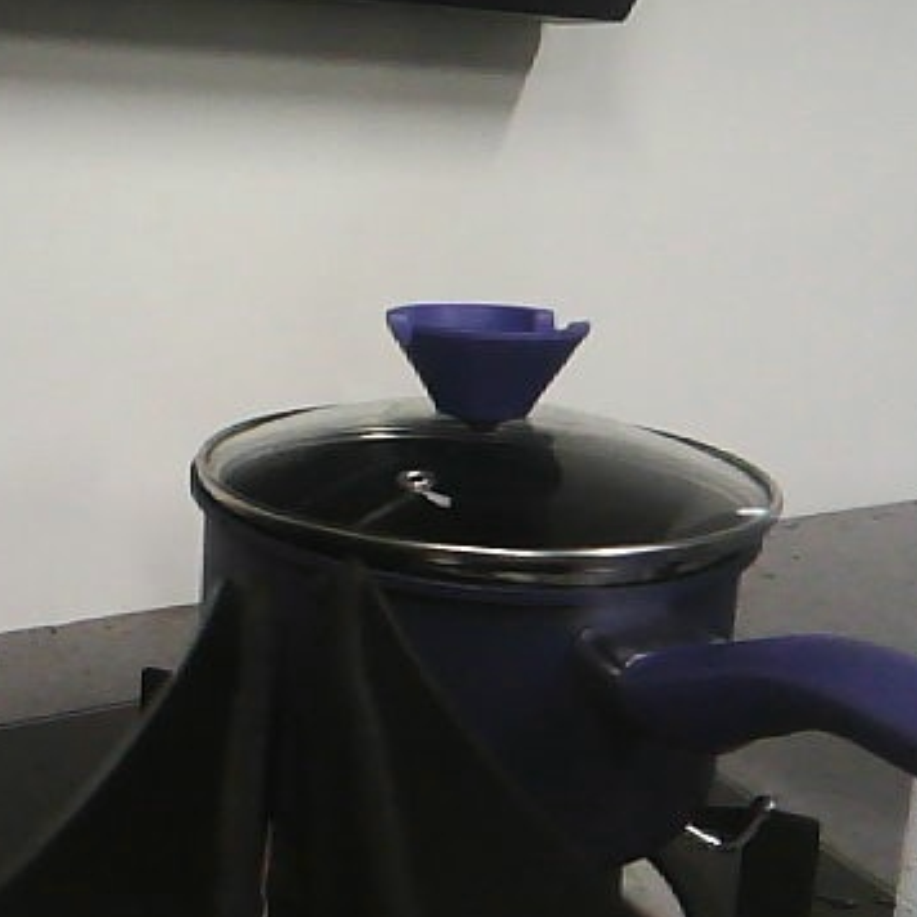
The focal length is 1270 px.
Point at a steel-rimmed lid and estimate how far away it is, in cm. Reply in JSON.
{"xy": [573, 519], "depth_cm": 32.7}
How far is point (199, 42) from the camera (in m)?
0.612
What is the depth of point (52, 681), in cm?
56.9
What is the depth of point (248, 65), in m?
0.626
